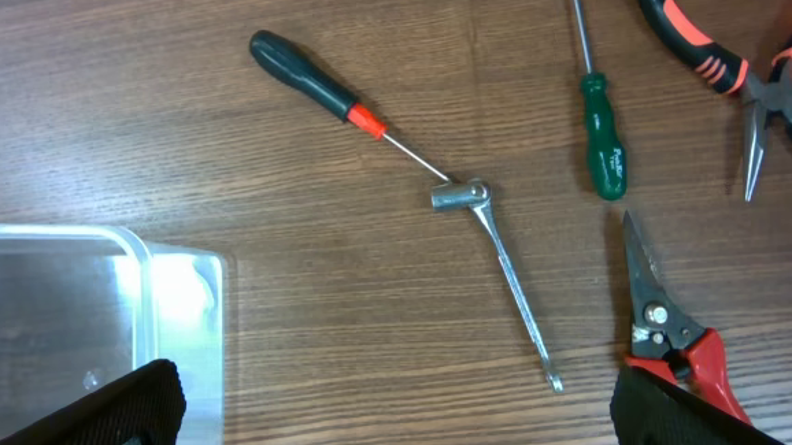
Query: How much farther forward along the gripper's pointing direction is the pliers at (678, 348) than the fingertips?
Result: 12.1 centimetres
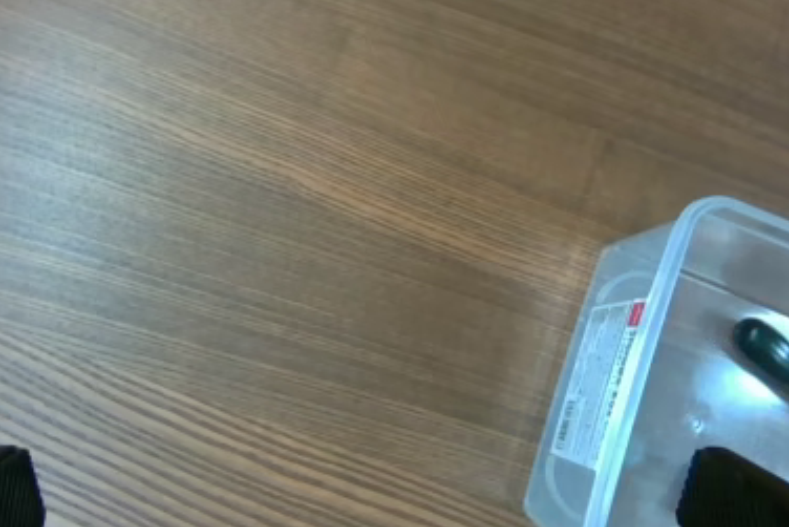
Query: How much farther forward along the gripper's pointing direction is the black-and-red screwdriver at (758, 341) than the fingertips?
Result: 24.9 centimetres
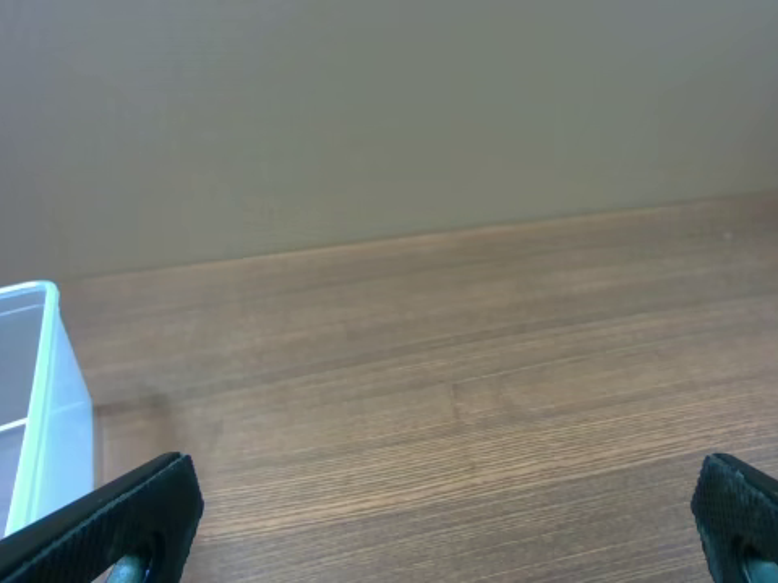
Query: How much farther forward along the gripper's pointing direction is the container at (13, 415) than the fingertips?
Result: 22.2 centimetres
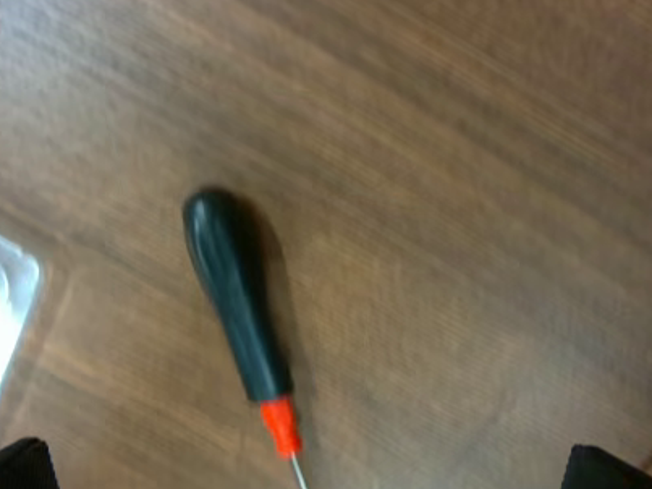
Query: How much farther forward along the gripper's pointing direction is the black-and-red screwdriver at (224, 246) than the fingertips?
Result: 8.5 centimetres
